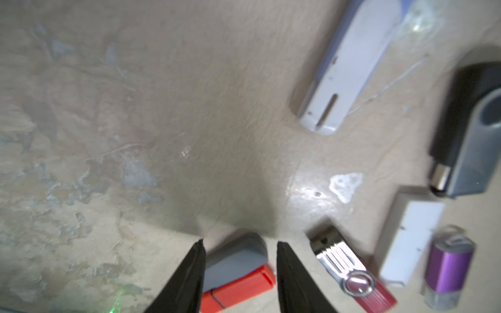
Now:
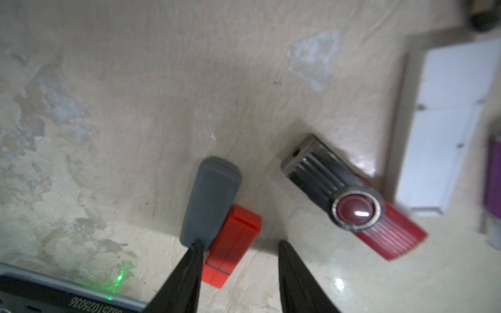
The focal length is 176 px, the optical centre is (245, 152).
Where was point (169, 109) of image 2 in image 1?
[234, 194]
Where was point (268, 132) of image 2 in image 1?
[304, 220]
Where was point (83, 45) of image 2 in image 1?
[178, 140]
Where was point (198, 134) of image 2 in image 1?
[251, 214]
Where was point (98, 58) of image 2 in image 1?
[188, 151]
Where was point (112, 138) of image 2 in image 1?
[175, 206]
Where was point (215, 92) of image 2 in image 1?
[274, 190]
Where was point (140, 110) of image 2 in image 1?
[209, 191]
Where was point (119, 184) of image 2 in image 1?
[165, 240]
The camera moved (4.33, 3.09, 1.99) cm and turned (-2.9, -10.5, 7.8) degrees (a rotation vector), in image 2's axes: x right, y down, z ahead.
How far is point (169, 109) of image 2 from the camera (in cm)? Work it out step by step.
Same point in image 1: (234, 194)
Lens distortion: small
Without the rotation = (234, 194) rotated by (2.9, 10.5, -7.8) degrees = (271, 184)
Parallax in x = 271 − 169 = 102 px
Pixels from centre = 271 − 245 = 26 px
Depth = (focal length × move right − pixels from centre × move ahead) / parallax = (176 × 4.33 − 26 × 1.99) / 102 = (762.08 − 51.74) / 102 = 710.34 / 102 = 7.0 cm
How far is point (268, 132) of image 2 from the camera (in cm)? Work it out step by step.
Same point in image 1: (304, 220)
Lens distortion: small
Without the rotation = (304, 220) rotated by (2.9, 10.5, -7.8) degrees = (350, 204)
Parallax in x = 350 − 268 = 82 px
Pixels from centre = 350 − 245 = 105 px
Depth = (focal length × move right − pixels from centre × move ahead) / parallax = (176 × 4.33 − 105 × 1.99) / 82 = (762.08 − 208.95) / 82 = 553.13 / 82 = 6.7 cm
